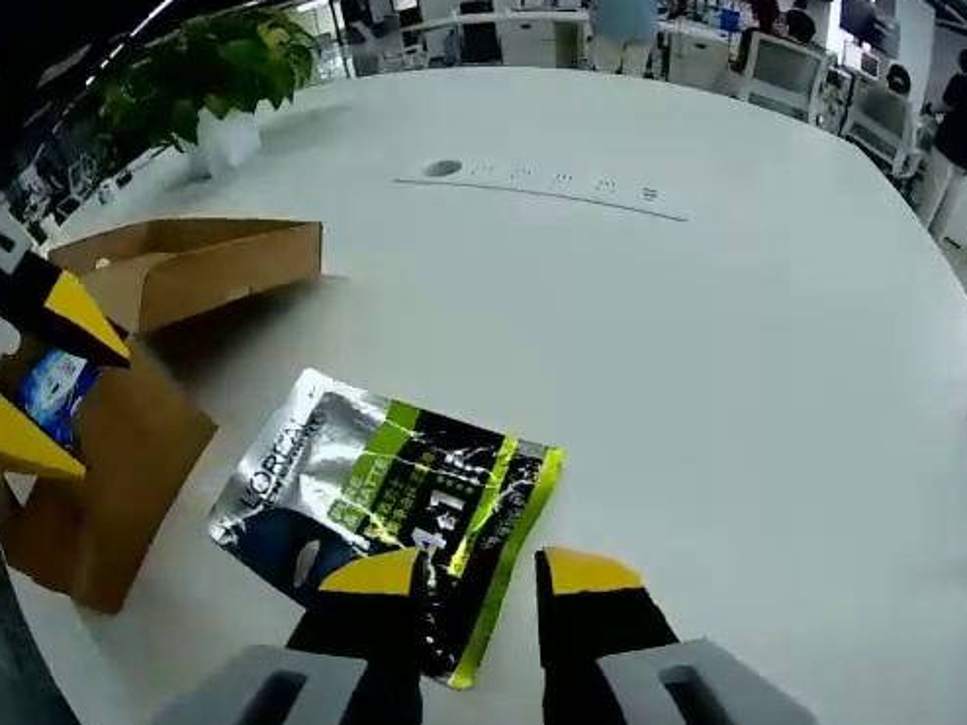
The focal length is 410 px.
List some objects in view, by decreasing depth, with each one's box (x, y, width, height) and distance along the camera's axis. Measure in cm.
white power strip: [395, 159, 294, 62], 37.9 cm
brown cardboard box: [49, 218, 272, 117], 15.0 cm

